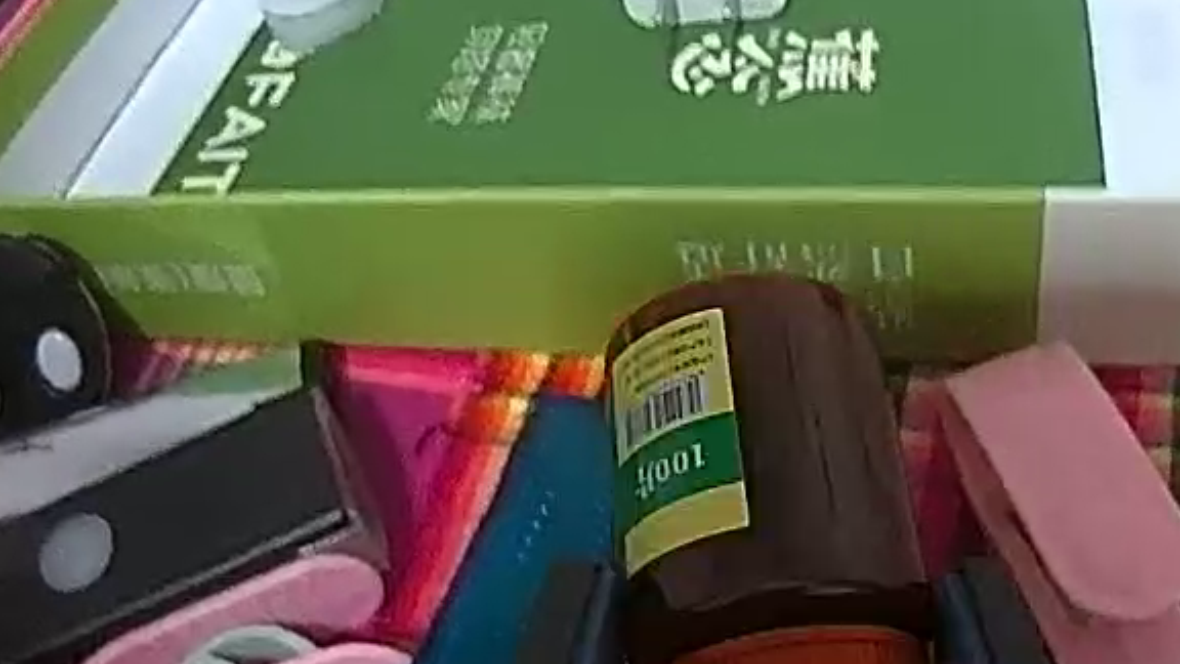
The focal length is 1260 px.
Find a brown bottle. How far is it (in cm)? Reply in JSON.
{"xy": [779, 609], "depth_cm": 10.9}
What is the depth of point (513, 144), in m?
0.23
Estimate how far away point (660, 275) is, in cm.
17.8
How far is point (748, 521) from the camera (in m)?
0.11
